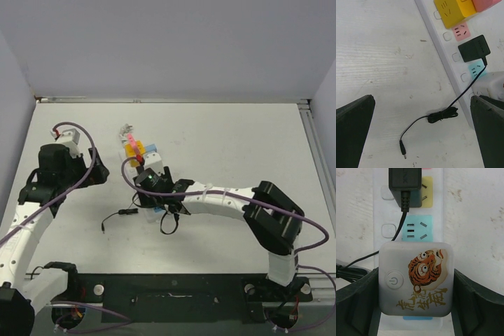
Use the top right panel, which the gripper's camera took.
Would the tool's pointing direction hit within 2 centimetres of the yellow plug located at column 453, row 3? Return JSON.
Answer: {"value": false}
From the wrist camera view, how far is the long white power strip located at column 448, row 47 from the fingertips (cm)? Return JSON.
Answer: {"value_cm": 18.2}
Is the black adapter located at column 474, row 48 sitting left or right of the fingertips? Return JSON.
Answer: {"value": "right"}
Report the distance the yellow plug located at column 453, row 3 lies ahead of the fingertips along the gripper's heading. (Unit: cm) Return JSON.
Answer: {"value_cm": 17.2}
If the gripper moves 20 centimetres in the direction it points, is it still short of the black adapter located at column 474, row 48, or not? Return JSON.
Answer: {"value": false}
